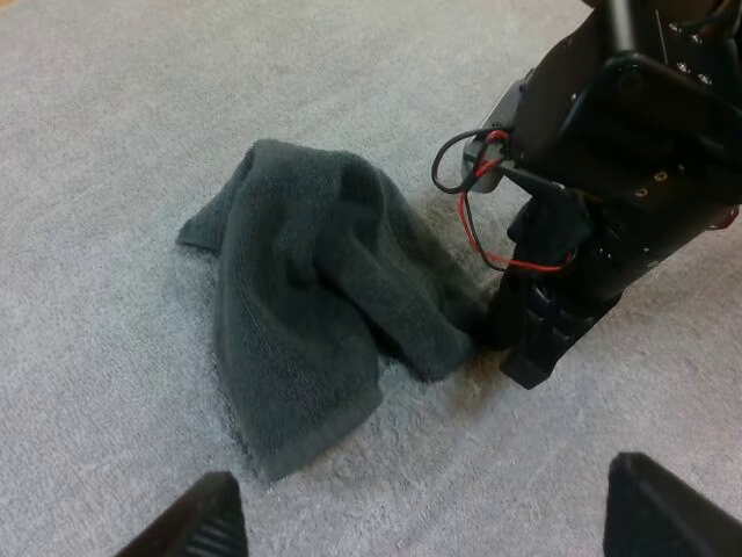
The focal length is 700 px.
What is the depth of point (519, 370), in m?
0.36
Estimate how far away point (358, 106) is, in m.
0.53
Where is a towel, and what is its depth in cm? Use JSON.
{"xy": [312, 289], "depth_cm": 41.5}
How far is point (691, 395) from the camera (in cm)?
43.8
